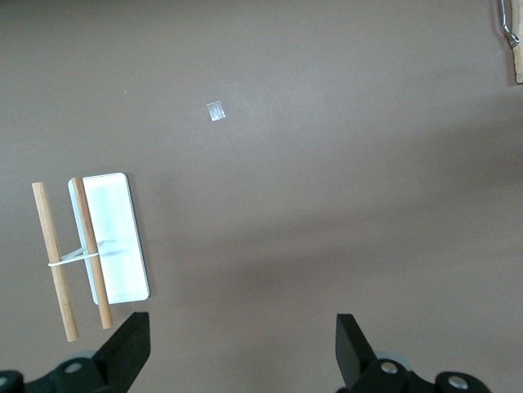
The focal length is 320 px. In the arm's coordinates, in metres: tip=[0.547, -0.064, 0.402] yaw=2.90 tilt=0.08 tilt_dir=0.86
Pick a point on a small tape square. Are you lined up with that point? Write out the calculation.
Small tape square: pixel (215, 111)
Spot straight below the gripper: (266, 198)
Offset right in the image: about -0.088 m
Offset up in the image: about 0.152 m
Image right, in the arm's axes = (cos(yaw), sin(yaw)) = (cos(2.90), sin(2.90)) = (-0.971, 0.239)
Image up, in the arm's axes = (-sin(yaw), cos(yaw)) = (-0.239, -0.971)
Move = offset right * image right + offset up * image up = -0.088 * (-0.971, 0.239) + 0.152 * (-0.239, -0.971) = (0.049, -0.169) m
Target = tip + move = (0.547, -0.064) + (0.049, -0.169) = (0.596, -0.233) m
Distance to move = sqrt(0.049^2 + (-0.169)^2) = 0.176 m
Lined up (within 0.02 m)? 0.176 >= 0.02, so no
